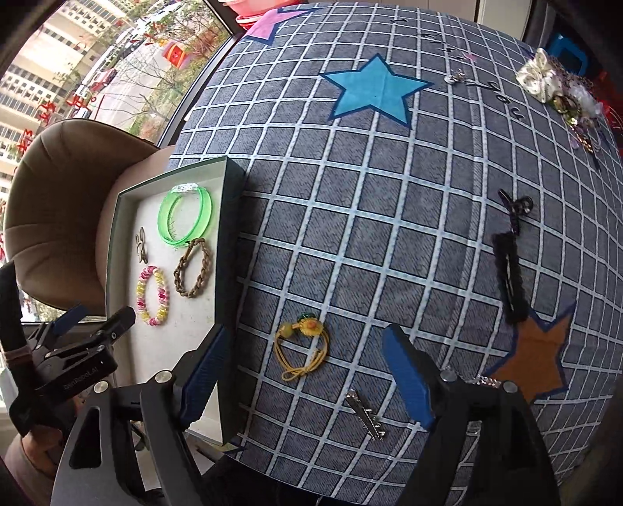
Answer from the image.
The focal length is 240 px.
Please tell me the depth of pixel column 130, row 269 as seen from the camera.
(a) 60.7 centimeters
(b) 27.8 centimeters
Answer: (b)
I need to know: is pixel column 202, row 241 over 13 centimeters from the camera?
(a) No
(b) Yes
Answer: (b)
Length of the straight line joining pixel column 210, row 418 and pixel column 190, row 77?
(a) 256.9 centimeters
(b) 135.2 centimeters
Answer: (b)
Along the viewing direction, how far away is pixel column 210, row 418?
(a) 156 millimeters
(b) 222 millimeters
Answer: (b)
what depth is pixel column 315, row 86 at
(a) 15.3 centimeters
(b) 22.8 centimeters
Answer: (b)
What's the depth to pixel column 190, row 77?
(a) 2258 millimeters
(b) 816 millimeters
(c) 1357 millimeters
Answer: (b)
